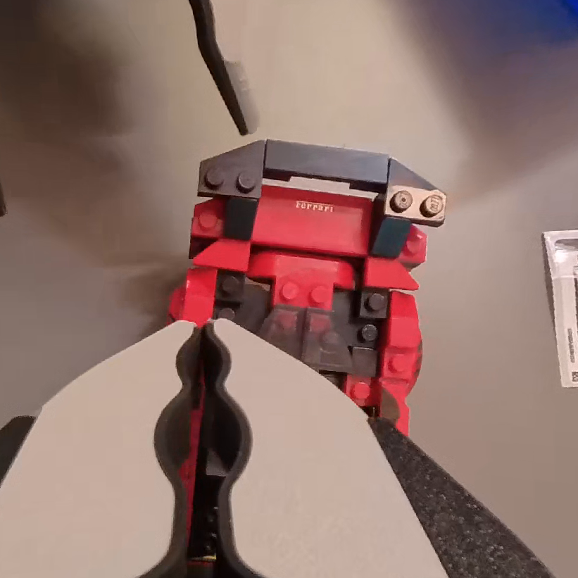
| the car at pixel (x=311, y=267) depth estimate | 161 mm. |
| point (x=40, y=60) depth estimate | 188 mm. |
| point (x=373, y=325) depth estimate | 164 mm. |
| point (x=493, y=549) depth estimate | 74 mm. |
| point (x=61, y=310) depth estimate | 169 mm. |
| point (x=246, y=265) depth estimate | 153 mm. |
